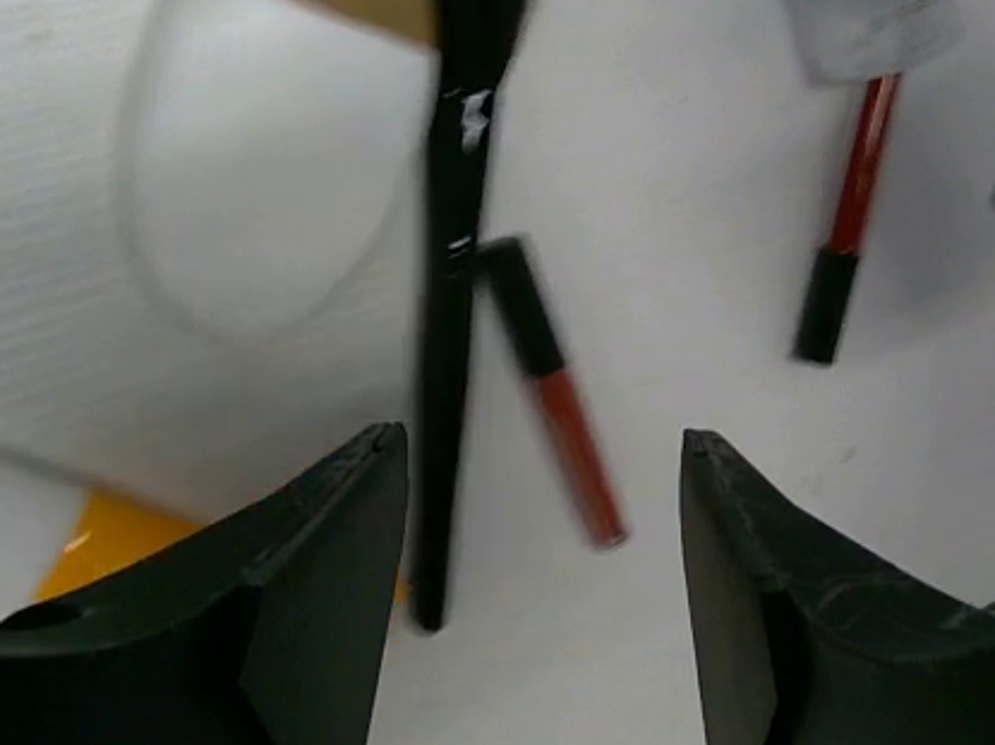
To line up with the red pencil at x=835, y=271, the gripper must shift right.
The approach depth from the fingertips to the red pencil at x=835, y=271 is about 12.9cm.
